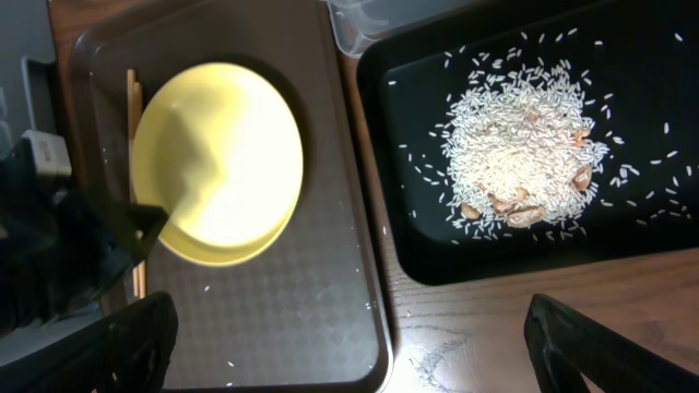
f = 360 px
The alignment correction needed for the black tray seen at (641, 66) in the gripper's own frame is 20.8 centimeters right and 5.1 centimeters up.
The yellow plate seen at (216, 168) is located 29.0 centimeters from the end effector's fingertips.
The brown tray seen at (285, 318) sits 33.4 centimeters from the camera.
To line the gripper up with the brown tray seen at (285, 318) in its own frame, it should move 5.8 centimeters left and 17.3 centimeters down.
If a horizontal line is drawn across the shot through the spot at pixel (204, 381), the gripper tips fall above it.
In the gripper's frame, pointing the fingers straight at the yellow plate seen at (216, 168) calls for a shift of 12.9 centimeters left and 5.0 centimeters down.
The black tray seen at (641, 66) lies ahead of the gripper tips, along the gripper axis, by 19.4 centimeters.
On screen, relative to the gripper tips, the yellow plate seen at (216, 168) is higher.
